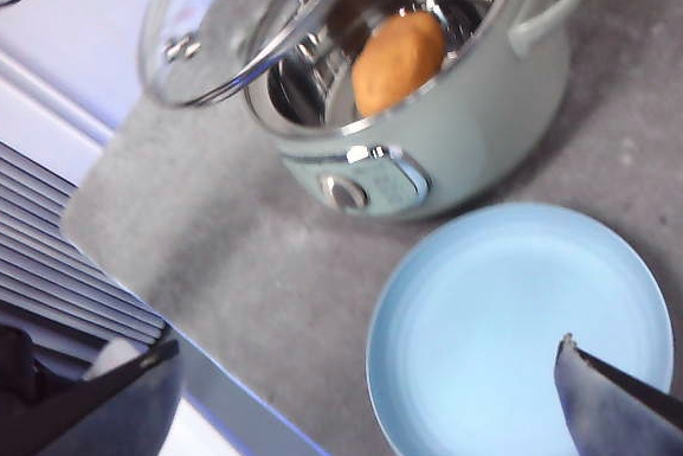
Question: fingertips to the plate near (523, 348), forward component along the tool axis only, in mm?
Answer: 196

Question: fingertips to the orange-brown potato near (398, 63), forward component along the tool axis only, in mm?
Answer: 315

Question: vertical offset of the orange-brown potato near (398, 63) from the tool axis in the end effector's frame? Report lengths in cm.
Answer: up 5.9

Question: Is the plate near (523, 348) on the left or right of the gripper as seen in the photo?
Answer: right

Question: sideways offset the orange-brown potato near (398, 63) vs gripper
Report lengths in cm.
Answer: right 2.1

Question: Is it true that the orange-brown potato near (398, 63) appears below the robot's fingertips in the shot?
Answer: no

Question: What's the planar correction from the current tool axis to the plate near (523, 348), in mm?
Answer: right 103 and down 119

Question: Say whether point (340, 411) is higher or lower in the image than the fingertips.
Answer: lower

